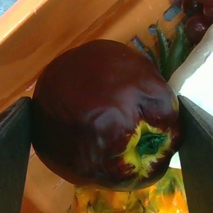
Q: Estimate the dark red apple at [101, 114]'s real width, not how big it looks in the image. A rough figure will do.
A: 6 centimeters
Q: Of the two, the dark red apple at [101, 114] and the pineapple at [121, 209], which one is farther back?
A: the pineapple
